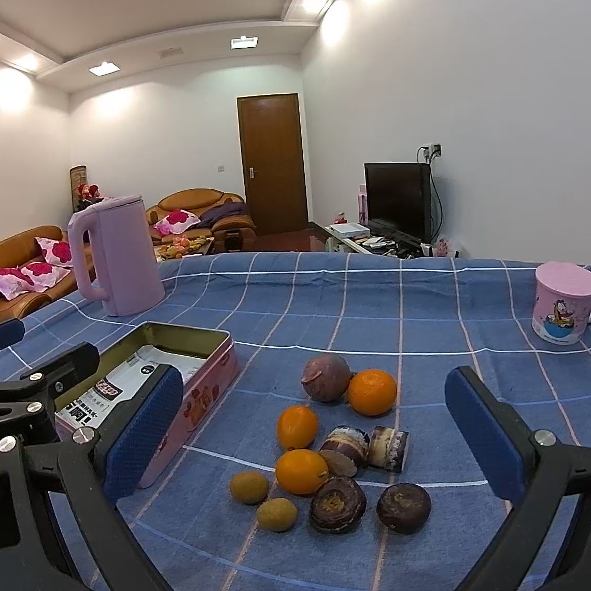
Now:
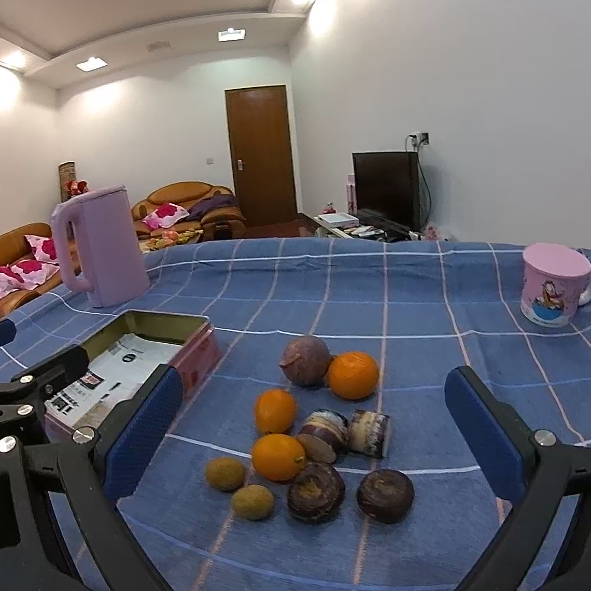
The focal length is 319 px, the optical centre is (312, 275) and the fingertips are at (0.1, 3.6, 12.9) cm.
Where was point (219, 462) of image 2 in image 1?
[243, 476]
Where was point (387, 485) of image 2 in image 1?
[406, 498]
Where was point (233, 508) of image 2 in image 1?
[257, 520]
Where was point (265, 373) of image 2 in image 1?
[284, 388]
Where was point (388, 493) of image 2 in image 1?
[407, 506]
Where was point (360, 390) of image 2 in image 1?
[378, 406]
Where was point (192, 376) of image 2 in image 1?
[213, 390]
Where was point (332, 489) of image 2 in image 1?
[354, 502]
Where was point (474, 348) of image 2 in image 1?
[487, 365]
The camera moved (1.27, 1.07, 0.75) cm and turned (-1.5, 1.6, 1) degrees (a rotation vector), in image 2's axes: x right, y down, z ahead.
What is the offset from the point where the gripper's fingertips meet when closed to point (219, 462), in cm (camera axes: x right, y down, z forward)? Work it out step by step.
Same point in image 1: (243, 476)
Lens distortion: too large to triangulate
Estimated depth ≈ 18.8 cm
Right of the camera ≈ -6.5 cm
Down from the camera ≈ 13.1 cm
Offset = (right, down, depth) − fingertips = (-6.5, 13.1, 18.8) − (0.1, 3.6, 12.9) = (-6.6, 9.5, 5.9) cm
Between the fingers? no
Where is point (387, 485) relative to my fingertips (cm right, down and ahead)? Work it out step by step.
Same point in image 1: (406, 498)
Lens distortion: too large to triangulate
Estimated depth ≈ 16.3 cm
Right of the camera ≈ 4.6 cm
Down from the camera ≈ 13.1 cm
Offset = (right, down, depth) − fingertips = (4.6, 13.1, 16.3) − (0.1, 3.6, 12.9) = (4.5, 9.5, 3.4) cm
Between the fingers? no
